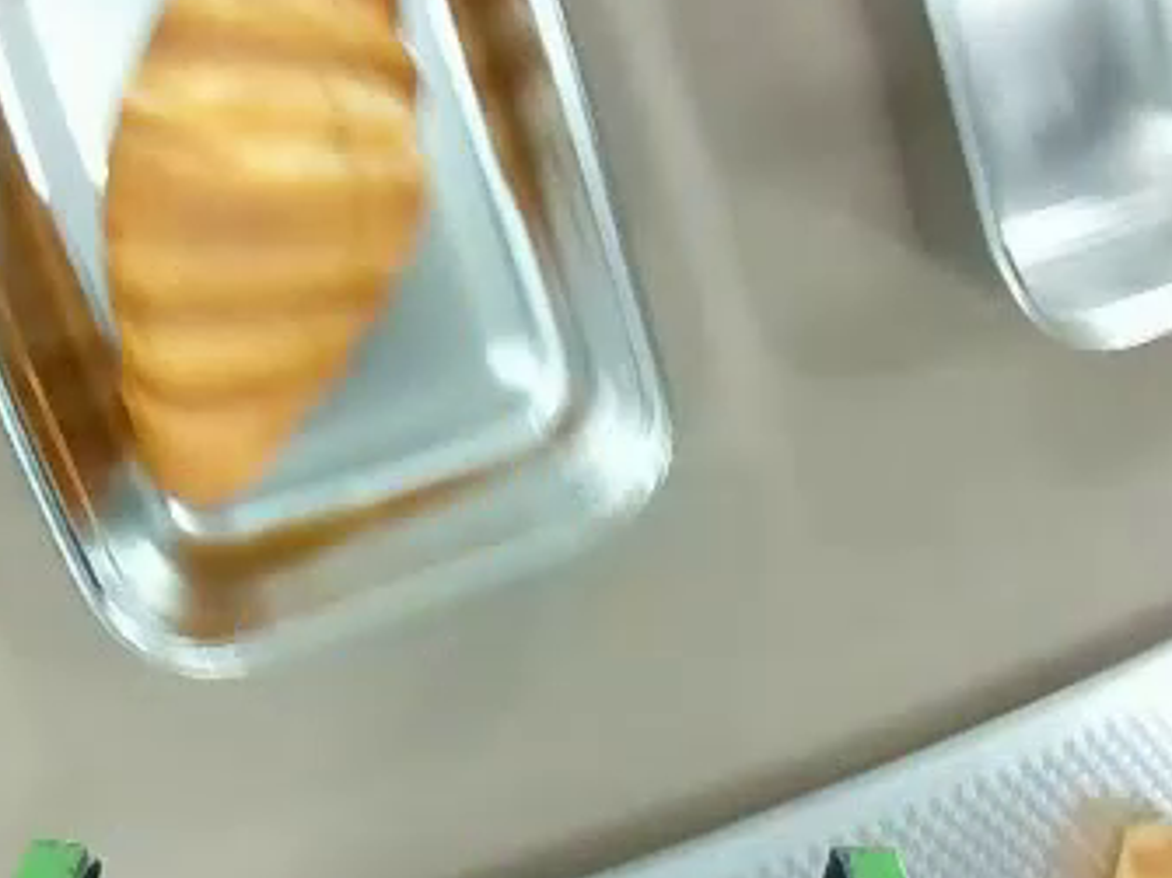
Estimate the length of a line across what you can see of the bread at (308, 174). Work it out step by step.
True span ≈ 6.5 cm
Edges: (110, 174), (421, 174)
Span in the image = 421 - 110 = 311 px
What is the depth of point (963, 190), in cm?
30.7
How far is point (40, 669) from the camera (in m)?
0.32
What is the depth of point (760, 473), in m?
0.33
